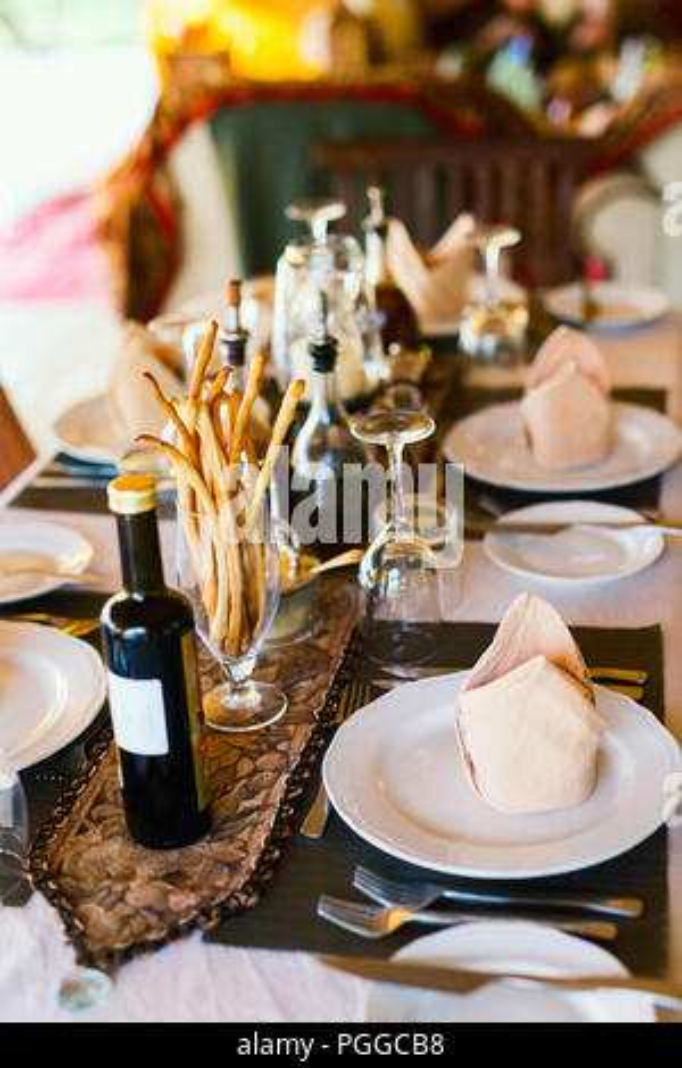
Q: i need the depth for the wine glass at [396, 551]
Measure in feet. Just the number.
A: 5.3
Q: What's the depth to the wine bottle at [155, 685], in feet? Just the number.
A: 4.2
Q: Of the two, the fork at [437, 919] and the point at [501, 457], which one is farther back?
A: point at [501, 457]
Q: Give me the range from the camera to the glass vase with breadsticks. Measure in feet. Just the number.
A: 4.6
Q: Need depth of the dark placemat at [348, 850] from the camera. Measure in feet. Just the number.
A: 4.4
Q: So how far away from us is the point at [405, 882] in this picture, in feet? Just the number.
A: 4.3
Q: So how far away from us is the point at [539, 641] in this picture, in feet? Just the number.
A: 4.6
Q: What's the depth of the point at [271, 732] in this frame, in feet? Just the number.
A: 4.9
